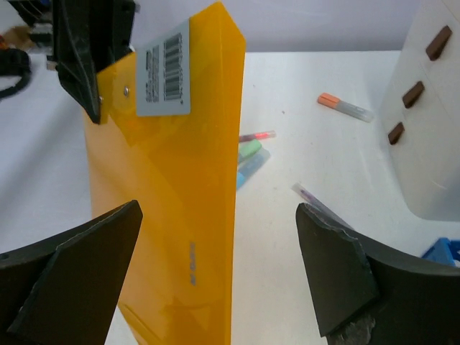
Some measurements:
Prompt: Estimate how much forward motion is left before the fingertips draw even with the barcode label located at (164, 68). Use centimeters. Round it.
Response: 6 cm.

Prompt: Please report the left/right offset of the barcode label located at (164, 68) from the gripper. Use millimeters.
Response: 29 mm left.

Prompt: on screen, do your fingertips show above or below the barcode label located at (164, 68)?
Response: Below.

